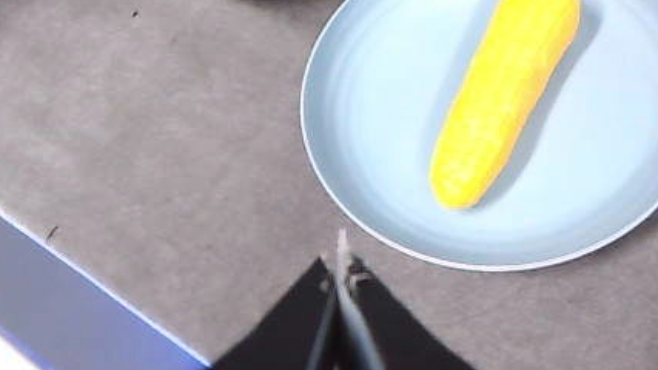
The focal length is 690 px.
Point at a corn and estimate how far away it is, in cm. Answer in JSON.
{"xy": [530, 31], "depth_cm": 34.0}
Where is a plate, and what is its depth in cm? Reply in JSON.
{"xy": [612, 133], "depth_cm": 34.1}
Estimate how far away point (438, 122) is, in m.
0.367
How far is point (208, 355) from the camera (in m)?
0.344
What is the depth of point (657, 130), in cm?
33.4
